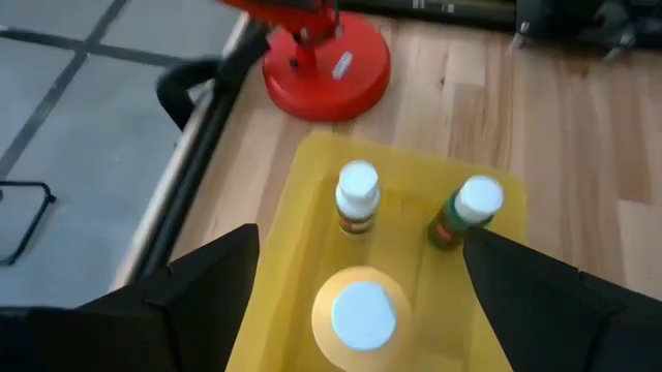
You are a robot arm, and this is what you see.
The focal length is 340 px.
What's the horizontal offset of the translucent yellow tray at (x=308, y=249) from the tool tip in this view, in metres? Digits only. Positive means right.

-0.034

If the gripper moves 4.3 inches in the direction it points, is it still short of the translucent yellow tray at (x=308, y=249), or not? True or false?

True.

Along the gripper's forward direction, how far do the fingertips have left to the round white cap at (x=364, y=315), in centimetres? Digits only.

1.3

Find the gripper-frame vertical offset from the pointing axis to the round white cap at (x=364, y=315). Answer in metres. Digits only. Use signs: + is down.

0.039

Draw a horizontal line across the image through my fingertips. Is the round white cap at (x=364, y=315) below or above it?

Below.

